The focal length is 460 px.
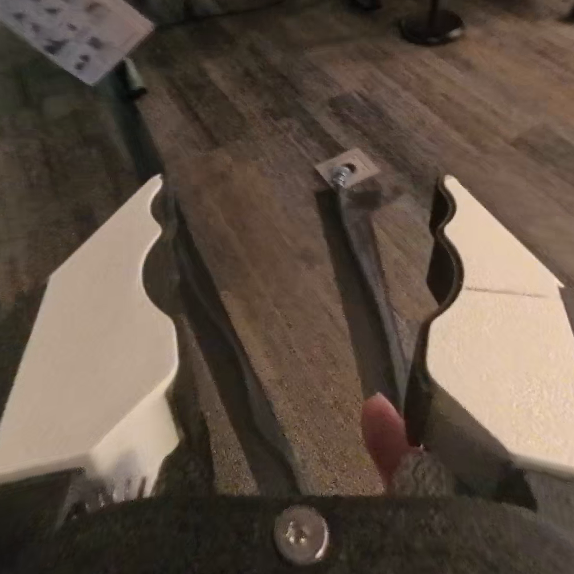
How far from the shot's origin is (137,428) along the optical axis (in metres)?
0.071

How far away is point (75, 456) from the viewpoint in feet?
0.221

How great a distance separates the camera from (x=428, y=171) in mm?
1278

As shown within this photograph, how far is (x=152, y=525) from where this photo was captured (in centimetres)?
5.7

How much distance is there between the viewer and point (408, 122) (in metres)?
1.393

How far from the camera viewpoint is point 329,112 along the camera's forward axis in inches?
57.64

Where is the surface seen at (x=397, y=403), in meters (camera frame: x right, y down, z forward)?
(0.227, 0.218, 0.965)

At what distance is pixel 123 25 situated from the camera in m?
1.347

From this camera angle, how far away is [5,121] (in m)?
1.652

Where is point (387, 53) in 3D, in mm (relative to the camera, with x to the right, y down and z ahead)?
(390, -901, 1605)

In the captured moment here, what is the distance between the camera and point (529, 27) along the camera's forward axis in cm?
158.1

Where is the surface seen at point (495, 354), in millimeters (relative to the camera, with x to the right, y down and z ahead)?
(35, 10, 77)
